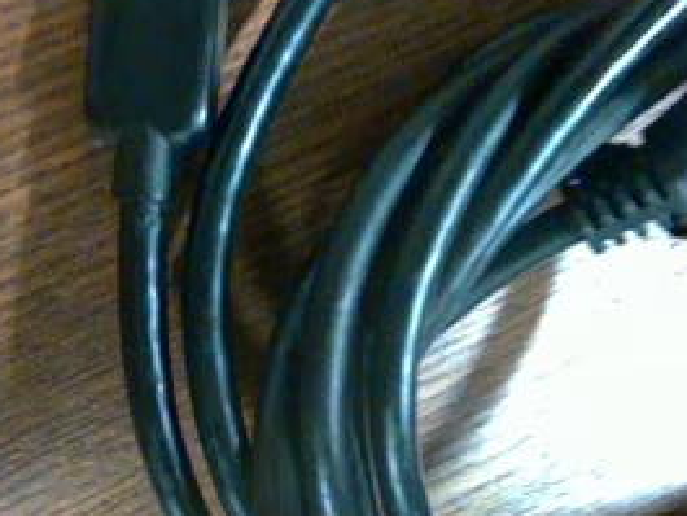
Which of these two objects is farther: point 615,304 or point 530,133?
point 615,304

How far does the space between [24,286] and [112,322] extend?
1.2cm

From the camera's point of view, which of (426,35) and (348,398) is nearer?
(348,398)

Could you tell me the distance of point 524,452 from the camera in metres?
0.13

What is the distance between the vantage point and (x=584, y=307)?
12.9cm

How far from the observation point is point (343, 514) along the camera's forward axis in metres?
0.09

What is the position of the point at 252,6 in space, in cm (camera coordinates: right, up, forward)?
(-1.2, 3.2, 10.9)

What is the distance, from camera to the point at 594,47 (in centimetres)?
9.6

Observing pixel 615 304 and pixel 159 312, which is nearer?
pixel 159 312

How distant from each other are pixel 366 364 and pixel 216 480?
2.4 cm

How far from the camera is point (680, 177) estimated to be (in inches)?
3.89

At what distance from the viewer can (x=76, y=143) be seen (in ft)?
0.35

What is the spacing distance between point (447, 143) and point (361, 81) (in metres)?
0.02

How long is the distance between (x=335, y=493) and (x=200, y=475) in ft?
0.10

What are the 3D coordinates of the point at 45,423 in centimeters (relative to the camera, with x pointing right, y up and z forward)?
(-4.0, -2.2, 11.0)

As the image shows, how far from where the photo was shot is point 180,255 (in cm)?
10.8

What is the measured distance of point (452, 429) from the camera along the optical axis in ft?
0.41

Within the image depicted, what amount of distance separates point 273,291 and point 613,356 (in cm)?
5.5

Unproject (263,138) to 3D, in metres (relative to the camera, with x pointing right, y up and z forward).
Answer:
(-0.010, 0.014, 0.100)

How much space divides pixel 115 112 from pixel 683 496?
109 millimetres

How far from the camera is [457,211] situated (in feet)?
0.31
